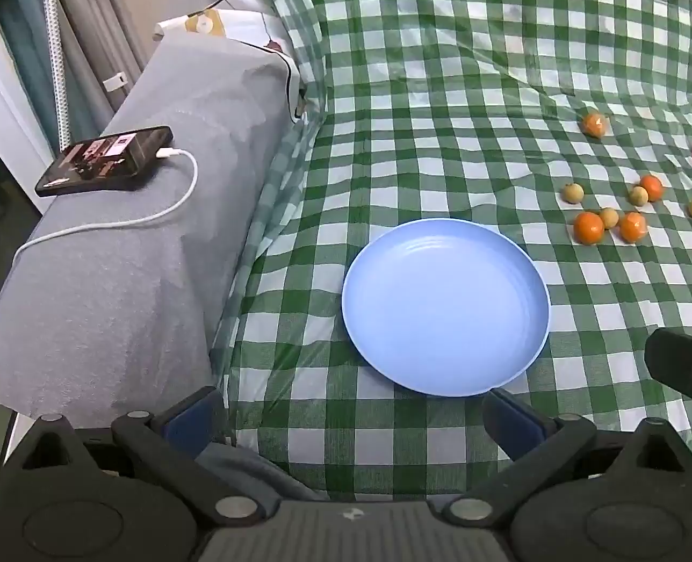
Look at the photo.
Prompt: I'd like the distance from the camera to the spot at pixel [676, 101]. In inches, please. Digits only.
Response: 20.0

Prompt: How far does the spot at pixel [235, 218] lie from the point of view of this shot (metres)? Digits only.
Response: 0.404

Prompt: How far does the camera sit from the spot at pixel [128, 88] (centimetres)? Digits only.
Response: 69.7

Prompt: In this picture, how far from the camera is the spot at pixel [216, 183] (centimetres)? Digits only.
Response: 37.3

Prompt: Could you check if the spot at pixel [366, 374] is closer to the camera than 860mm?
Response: Yes.

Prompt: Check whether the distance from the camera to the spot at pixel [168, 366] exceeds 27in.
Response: No.

